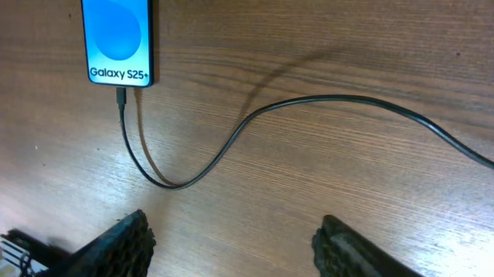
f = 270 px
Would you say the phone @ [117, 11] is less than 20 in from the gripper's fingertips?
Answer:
Yes.
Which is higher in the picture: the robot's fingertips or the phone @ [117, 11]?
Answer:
The phone @ [117, 11].
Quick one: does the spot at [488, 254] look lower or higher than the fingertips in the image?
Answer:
Lower.
